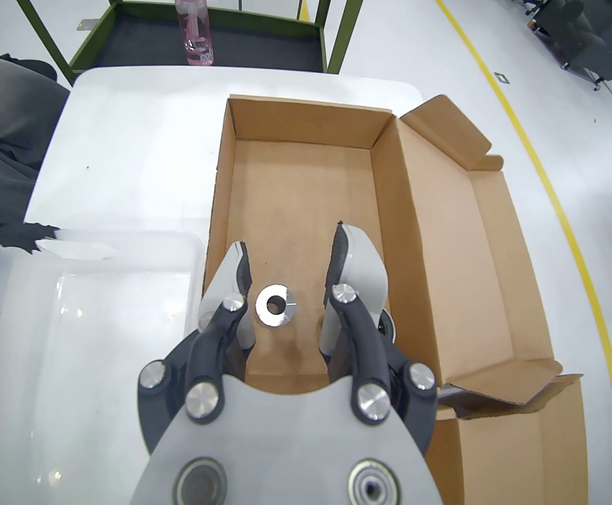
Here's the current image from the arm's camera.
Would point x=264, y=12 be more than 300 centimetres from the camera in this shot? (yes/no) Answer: No.
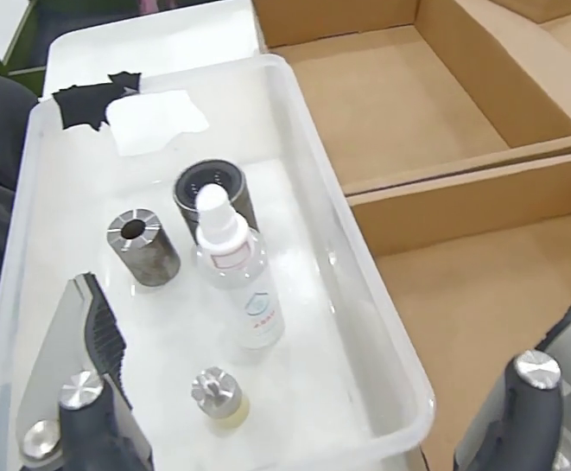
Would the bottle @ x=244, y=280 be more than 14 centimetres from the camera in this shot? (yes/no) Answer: Yes.
